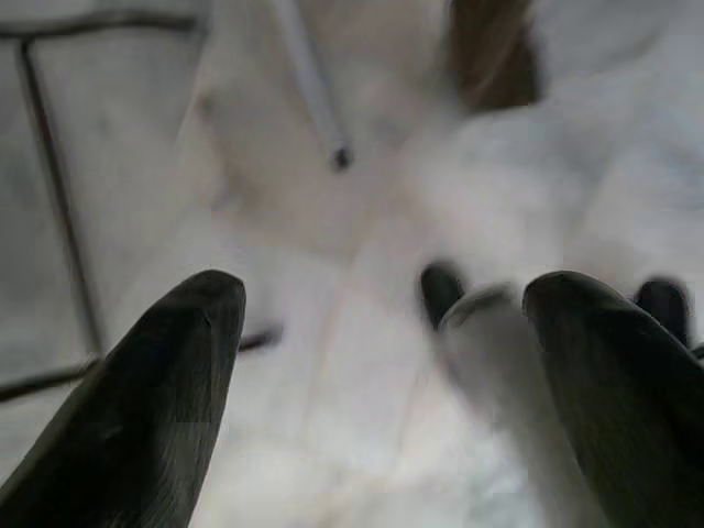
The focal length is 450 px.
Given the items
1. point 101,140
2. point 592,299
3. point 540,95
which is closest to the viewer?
point 592,299

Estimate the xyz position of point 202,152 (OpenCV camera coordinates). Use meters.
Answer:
(-0.236, -0.174, 0.675)

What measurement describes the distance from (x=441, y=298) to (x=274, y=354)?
0.869ft

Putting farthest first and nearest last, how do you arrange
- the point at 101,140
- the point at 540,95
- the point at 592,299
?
the point at 101,140
the point at 540,95
the point at 592,299

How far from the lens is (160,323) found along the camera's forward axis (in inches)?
2.83

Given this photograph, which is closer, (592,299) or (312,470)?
(592,299)

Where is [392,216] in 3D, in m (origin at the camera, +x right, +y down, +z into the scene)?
(0.051, -0.070, 0.631)

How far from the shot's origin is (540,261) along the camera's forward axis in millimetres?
617

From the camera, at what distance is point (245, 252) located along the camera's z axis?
2.173 ft

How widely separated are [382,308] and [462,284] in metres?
0.120

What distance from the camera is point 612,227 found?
1.974ft

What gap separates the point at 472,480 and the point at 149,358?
0.693 metres

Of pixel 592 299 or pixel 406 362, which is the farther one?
pixel 406 362

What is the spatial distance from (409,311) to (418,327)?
26 millimetres

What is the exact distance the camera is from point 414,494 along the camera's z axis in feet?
2.178

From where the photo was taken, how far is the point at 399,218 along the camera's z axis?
2.069 ft

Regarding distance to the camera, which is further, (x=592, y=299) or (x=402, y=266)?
(x=402, y=266)

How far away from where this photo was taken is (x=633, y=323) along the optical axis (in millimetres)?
71

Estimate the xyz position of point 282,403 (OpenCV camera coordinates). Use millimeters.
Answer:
(-114, 211, 674)

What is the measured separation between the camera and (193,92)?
2.216ft

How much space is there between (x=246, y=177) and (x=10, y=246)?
18.27 inches

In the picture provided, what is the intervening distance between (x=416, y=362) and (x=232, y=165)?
40.0 cm

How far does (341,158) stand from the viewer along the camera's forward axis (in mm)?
612
